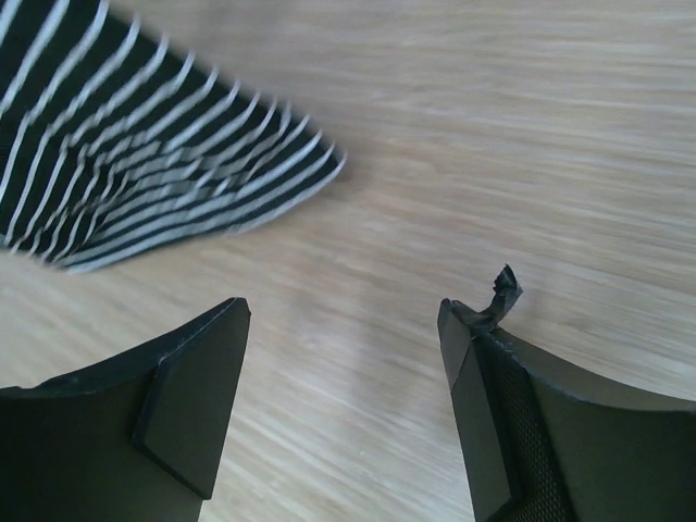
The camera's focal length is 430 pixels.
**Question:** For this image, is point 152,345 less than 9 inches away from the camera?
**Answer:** Yes.

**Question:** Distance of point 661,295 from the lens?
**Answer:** Roughly 7 inches.

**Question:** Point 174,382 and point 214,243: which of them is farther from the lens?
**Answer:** Point 214,243 is further.

